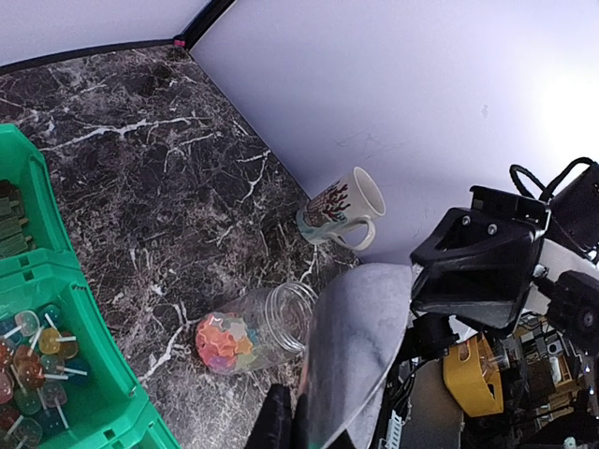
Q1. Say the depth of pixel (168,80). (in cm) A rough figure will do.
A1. 48

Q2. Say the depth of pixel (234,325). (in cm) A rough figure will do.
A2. 28

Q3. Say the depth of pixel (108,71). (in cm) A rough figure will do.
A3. 38

